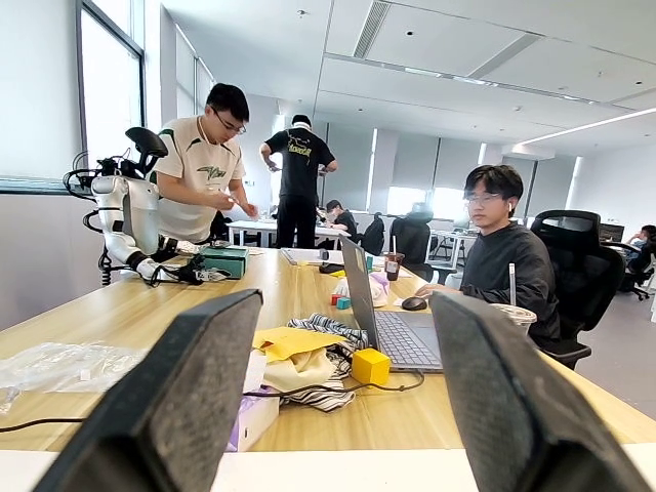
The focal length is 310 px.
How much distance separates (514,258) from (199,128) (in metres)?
1.326

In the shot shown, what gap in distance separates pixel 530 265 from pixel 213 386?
1.137 meters

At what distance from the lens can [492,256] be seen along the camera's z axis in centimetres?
110.6

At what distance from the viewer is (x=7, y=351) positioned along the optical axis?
0.502m

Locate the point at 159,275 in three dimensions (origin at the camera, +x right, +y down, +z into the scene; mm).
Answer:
(-542, 18, 946)

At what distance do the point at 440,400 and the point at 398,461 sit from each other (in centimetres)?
17.3

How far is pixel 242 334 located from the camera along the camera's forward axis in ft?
0.283

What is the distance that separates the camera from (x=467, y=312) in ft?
0.245

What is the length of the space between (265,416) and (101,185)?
39.84 inches

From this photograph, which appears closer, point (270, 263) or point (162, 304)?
point (162, 304)

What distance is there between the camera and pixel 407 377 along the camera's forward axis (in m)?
0.555

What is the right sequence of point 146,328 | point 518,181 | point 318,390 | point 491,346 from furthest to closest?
point 518,181
point 146,328
point 318,390
point 491,346

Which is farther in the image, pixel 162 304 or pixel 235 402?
pixel 162 304

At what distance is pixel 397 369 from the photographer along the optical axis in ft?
1.881

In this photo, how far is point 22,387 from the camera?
1.391ft

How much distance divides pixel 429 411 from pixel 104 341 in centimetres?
58.4

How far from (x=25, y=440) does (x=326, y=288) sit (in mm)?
788

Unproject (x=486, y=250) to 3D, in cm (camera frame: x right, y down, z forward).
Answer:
(54.6, -6.9, 113.9)

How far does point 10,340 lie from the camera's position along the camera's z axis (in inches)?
21.16

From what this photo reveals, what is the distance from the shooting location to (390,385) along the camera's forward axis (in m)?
0.525

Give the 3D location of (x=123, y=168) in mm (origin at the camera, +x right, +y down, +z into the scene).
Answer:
(-730, -344, 1061)

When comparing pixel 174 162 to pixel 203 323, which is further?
pixel 174 162

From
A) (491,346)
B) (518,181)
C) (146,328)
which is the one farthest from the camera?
(518,181)
